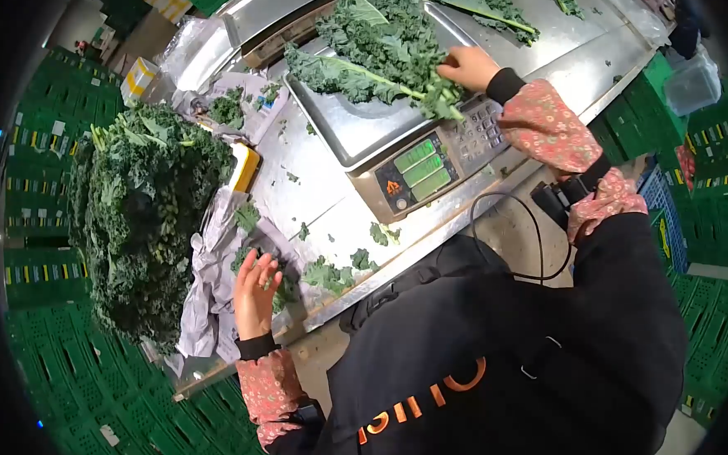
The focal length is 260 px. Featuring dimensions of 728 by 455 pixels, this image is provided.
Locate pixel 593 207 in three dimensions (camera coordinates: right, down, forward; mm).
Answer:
(240, -21, 184)

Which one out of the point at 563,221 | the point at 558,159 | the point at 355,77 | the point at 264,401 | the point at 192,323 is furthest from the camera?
the point at 192,323

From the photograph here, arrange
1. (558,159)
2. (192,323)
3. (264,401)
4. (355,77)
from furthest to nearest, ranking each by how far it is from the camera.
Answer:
(192,323)
(355,77)
(264,401)
(558,159)

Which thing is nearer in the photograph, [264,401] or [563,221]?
[563,221]

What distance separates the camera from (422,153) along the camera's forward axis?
41.1 centimetres

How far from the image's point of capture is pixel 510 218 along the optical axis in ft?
3.92

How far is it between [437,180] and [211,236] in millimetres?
479

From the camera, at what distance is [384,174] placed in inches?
16.35

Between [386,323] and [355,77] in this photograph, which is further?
[355,77]

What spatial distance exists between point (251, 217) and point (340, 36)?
40.8 centimetres

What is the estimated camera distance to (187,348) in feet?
1.61

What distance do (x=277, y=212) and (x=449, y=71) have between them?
16.61 inches

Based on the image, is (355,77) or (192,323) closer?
(355,77)

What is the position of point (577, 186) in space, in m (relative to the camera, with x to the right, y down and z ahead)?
(0.242, -0.047, 0.210)

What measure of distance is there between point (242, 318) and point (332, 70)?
42.7 centimetres

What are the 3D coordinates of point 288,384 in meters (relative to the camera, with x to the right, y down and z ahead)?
(-0.122, 0.246, 0.333)

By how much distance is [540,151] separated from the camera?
0.23 m

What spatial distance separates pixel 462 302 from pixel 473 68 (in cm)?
29.0

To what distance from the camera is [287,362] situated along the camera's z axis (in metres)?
0.34

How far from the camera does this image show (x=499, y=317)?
0.641 ft

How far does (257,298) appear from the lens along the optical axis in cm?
39.0

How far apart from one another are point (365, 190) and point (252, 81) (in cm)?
44.9

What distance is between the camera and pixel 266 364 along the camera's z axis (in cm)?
31.1
